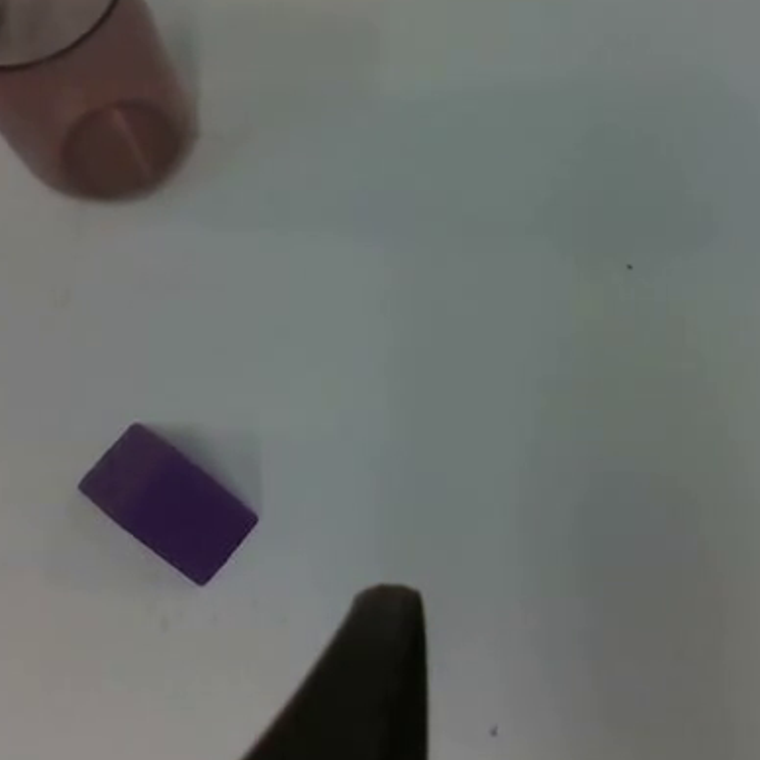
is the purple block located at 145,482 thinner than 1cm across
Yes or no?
No.
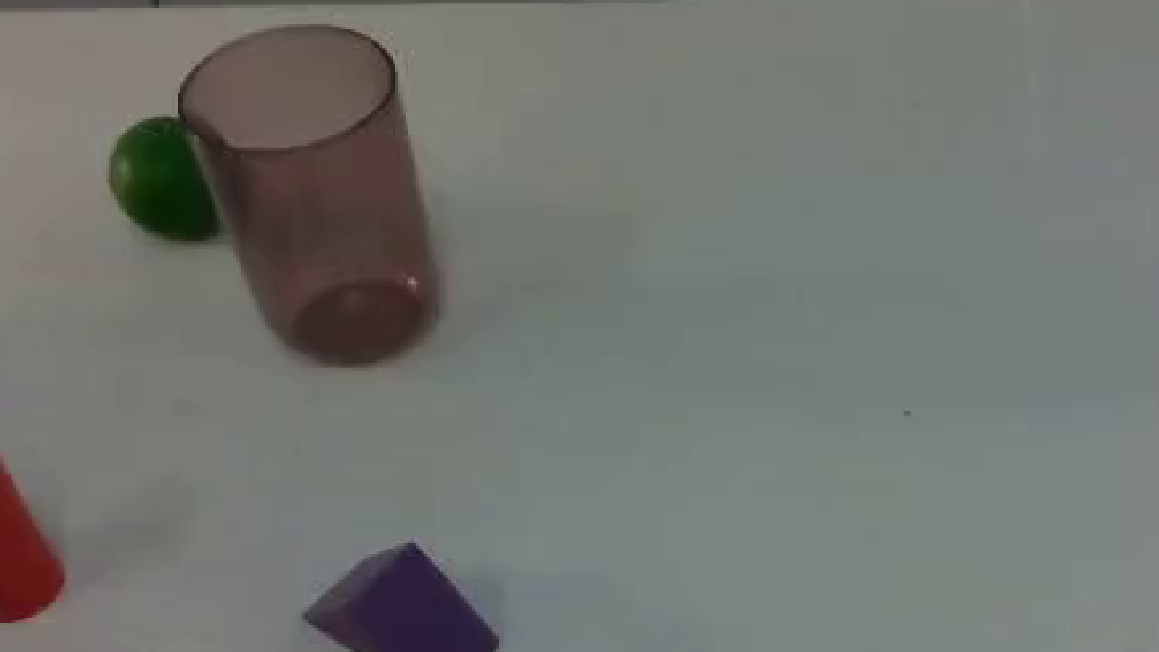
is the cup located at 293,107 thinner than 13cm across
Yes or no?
Yes.
